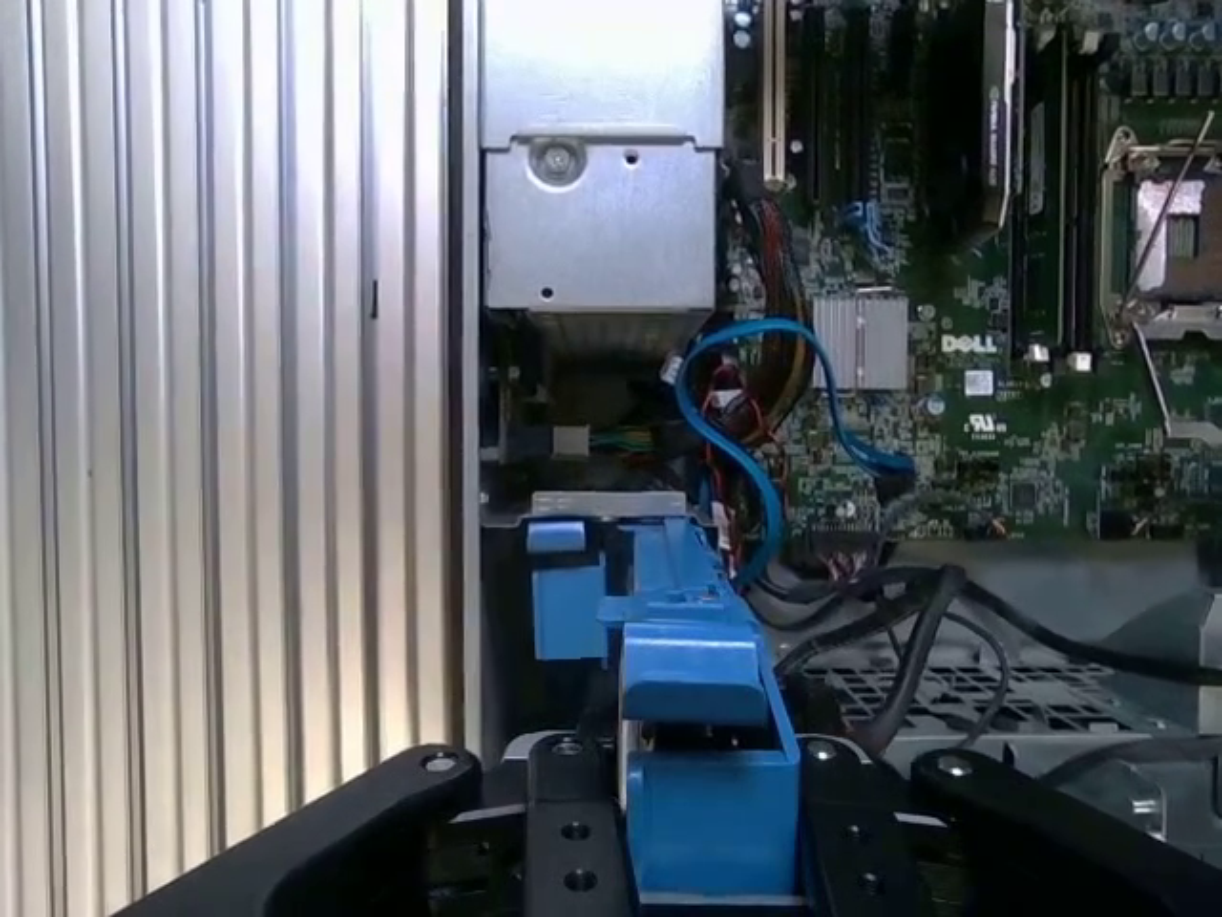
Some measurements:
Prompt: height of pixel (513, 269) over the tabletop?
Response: 16.7cm

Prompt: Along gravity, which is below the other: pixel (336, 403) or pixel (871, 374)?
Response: Pixel (336, 403)

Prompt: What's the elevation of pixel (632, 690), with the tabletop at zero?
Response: 26.5cm

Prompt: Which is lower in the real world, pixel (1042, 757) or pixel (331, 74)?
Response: Pixel (331, 74)

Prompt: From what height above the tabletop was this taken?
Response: 37.1cm

